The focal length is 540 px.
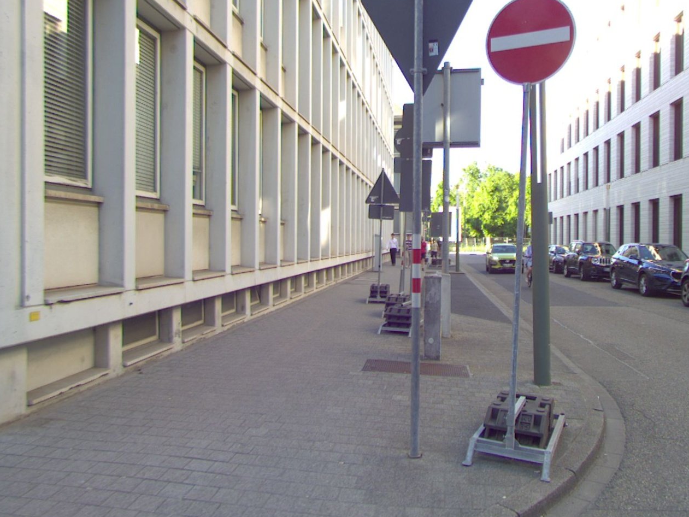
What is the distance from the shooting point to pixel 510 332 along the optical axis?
8.84 m

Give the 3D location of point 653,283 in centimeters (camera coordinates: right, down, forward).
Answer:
(910, 73, 1542)

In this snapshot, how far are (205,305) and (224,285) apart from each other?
0.42 meters

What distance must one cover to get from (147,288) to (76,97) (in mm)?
1944

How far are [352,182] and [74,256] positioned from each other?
1612 centimetres

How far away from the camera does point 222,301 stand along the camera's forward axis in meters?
8.81

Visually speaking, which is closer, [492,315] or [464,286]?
[492,315]

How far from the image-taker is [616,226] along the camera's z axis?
31092mm

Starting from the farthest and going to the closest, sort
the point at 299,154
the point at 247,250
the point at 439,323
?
1. the point at 299,154
2. the point at 247,250
3. the point at 439,323

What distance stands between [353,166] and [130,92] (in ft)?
48.2

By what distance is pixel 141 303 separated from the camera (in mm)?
5832

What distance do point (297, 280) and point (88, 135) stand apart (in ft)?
26.6

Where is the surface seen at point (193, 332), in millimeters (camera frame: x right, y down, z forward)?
(-1979, 937, 7362)

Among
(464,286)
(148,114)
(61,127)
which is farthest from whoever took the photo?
(464,286)

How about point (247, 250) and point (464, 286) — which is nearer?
point (247, 250)

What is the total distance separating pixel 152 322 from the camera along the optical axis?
677 centimetres

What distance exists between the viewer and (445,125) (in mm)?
8776

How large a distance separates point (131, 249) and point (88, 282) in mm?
707

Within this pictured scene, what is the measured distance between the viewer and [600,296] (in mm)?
15264

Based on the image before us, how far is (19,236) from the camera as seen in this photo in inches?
166

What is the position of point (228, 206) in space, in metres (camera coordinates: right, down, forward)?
(-1.70, -0.74, 8.13)

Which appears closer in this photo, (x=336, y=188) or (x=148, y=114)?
(x=148, y=114)

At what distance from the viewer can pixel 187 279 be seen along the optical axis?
22.5ft
